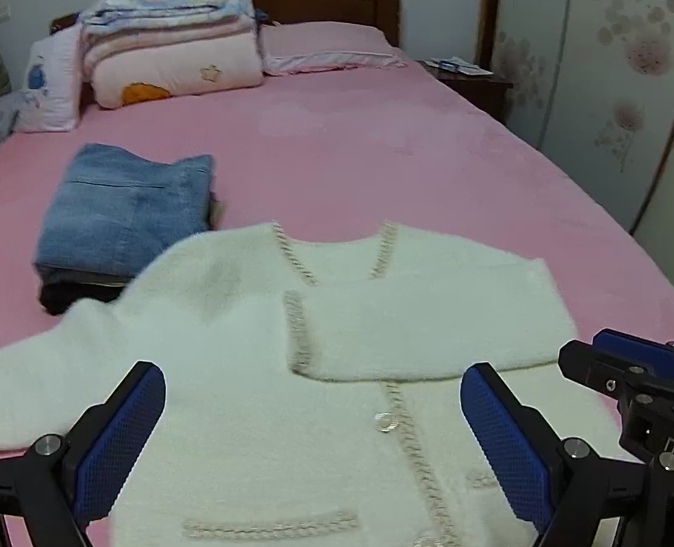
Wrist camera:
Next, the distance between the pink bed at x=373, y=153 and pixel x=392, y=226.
About 0.31 metres.
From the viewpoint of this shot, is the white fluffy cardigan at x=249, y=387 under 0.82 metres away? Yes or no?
Yes.
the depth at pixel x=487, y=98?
About 1.72 metres.
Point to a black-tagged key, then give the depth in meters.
Black-tagged key not visible.
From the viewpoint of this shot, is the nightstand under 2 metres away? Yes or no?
Yes.
